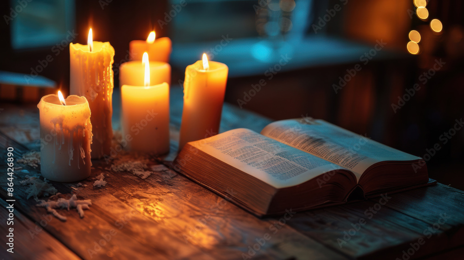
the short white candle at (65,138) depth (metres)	0.759
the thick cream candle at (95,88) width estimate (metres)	0.053
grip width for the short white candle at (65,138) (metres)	0.057
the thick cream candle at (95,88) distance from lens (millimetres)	824
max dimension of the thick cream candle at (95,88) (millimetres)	153
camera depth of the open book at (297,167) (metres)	0.750
